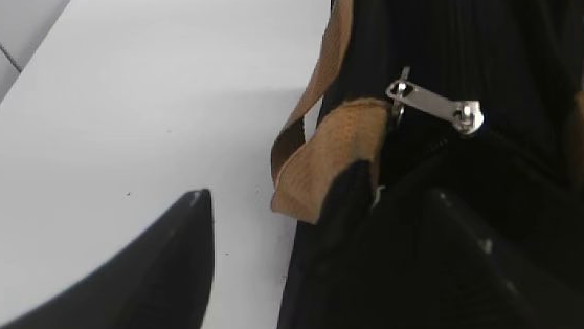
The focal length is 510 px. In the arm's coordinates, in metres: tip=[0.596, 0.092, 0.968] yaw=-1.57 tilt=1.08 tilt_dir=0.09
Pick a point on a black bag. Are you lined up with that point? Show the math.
Black bag: pixel (469, 228)
Spot straight below the gripper: below the image
Error right in the image ≈ 0.031 m
Error up in the image ≈ -0.010 m (measured parallel to the ground, though from here the point appears above the landing spot)
Image right, in the arm's axes = (cos(yaw), sin(yaw)) = (cos(-1.57), sin(-1.57)) = (0.001, -1.000)
Image up, in the arm's axes = (-sin(yaw), cos(yaw)) = (1.000, 0.001)
Move = error right × image right + error up × image up = 0.031 × (0.001, -1.000) + (-0.010) × (1.000, 0.001) = (-0.010, -0.031) m
New position = tip + move = (0.596, 0.092) + (-0.010, -0.031) = (0.586, 0.061) m
Distance to move = √((-0.010)² + (-0.031)²) = 0.033 m
Lined up (within 0.02 m)? 0.033 ≥ 0.02, so no
